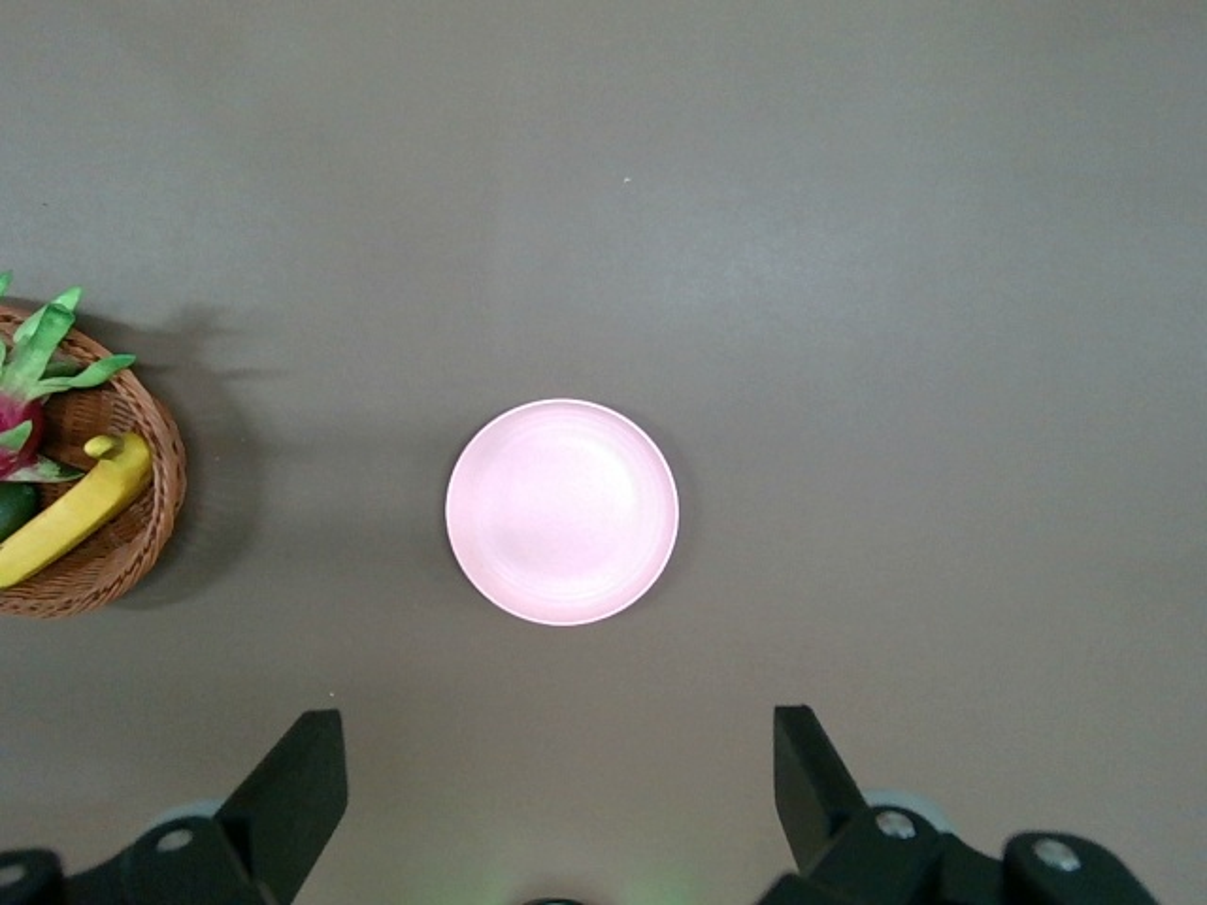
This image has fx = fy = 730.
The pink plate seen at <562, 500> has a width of 7.8 in.
